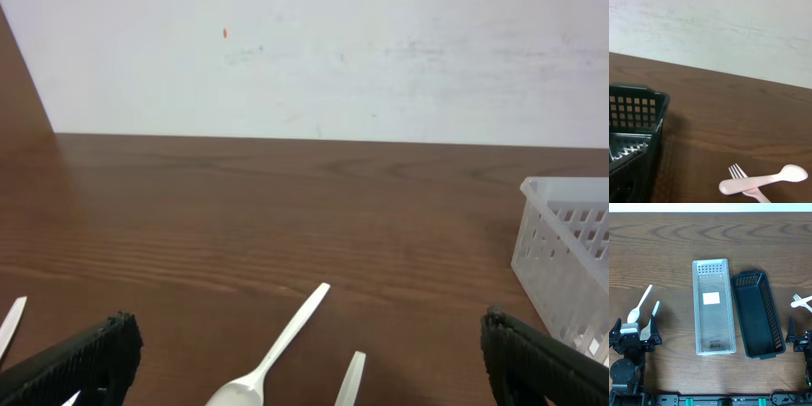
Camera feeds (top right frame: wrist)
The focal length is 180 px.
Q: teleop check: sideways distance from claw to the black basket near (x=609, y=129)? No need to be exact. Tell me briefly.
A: 21 cm left, more or less.
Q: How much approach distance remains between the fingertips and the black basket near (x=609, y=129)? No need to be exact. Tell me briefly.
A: Approx. 19 cm.
